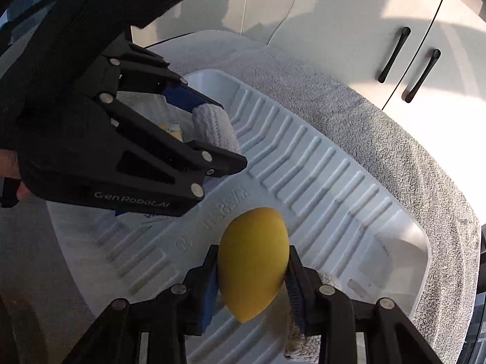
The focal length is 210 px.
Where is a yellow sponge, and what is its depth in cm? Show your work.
Location: (253, 247)
Opposite edges: (218, 265), (287, 265)
Size in pixels = 287 - 218 = 69 px
Physical size ≈ 3.4 cm
Distance = focal length · physical size / size in pixels = 210 · 3.4 / 69 = 10.3 cm
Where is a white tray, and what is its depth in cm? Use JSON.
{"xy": [349, 229], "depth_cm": 15.0}
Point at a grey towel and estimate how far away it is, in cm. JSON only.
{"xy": [332, 107], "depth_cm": 23.1}
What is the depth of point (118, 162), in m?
0.06
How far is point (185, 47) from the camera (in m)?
0.28
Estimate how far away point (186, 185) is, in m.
0.09
